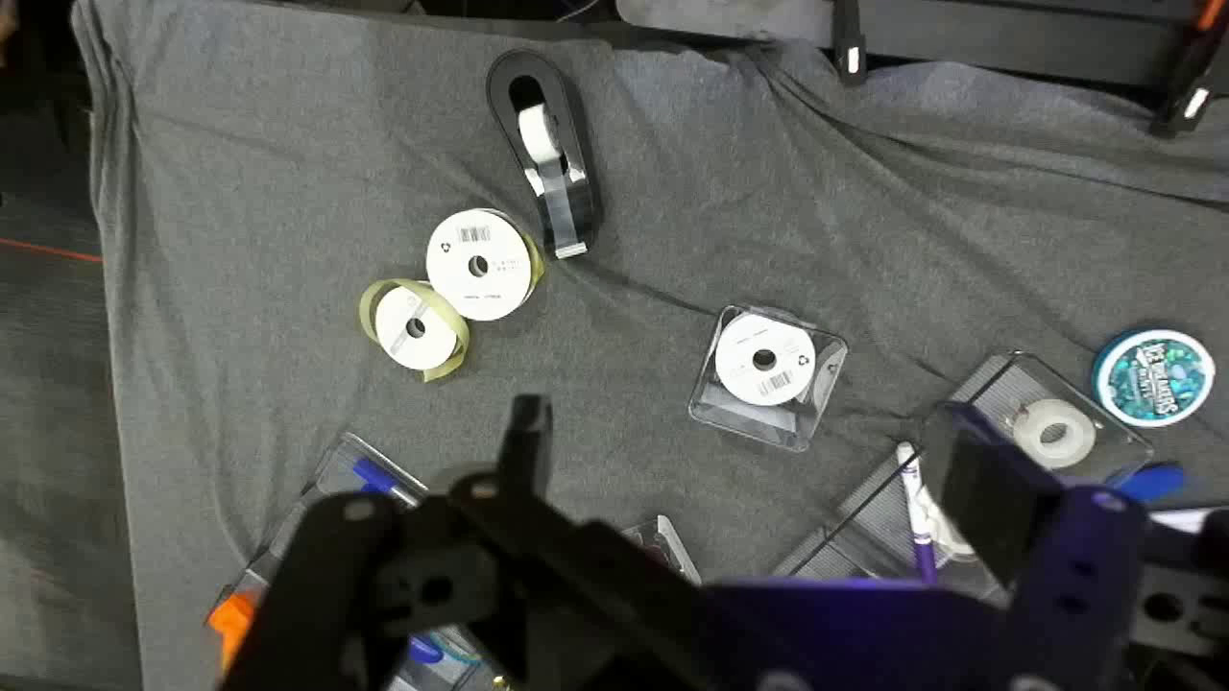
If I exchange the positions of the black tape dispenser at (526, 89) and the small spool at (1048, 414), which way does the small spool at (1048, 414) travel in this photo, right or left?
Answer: Left
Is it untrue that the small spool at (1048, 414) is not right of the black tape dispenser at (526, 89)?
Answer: Yes
